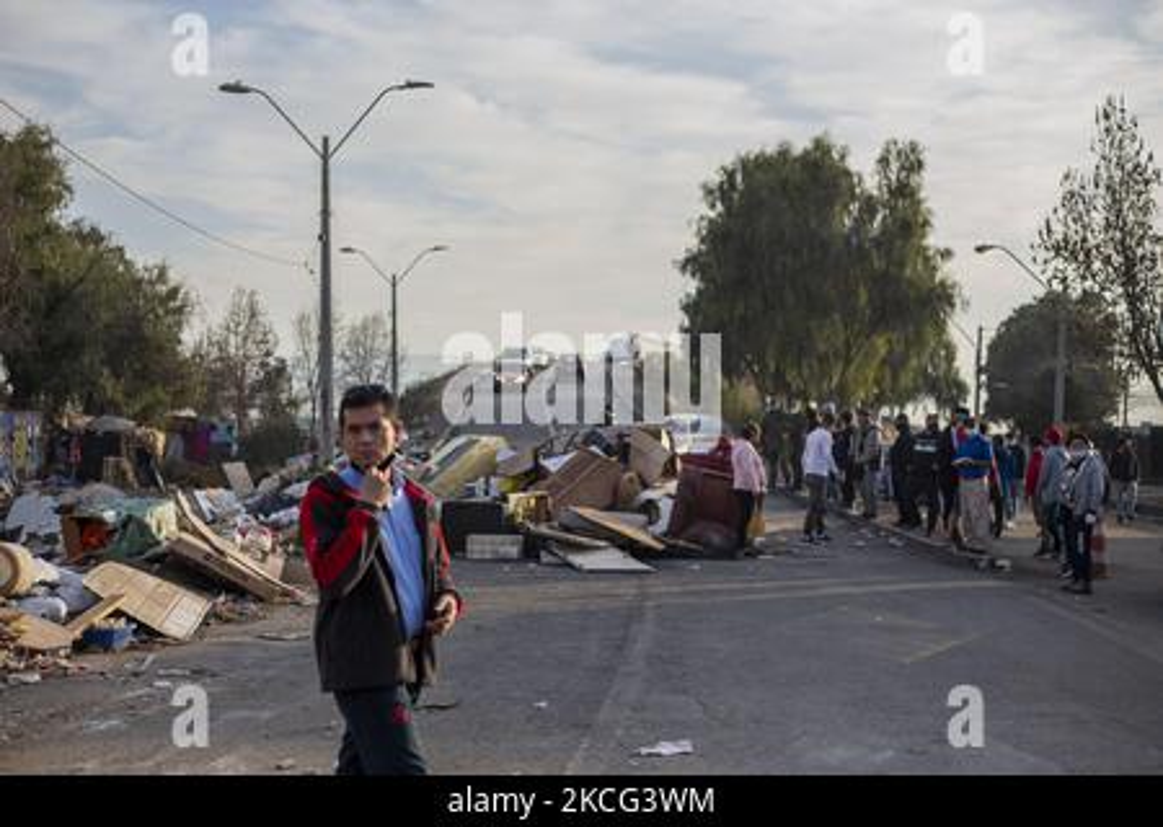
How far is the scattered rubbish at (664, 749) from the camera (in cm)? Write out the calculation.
Edges: (634, 751), (694, 747)
Actual span ≈ 31.2 cm
Span in pixels = √((694 − 634)² + (751 − 747)²) = 60 px
Focal length ≈ 1430 px
Distance from the camera = focal length × actual span / span in pixels = 1430 × 31.2 / 60 = 743.6 cm
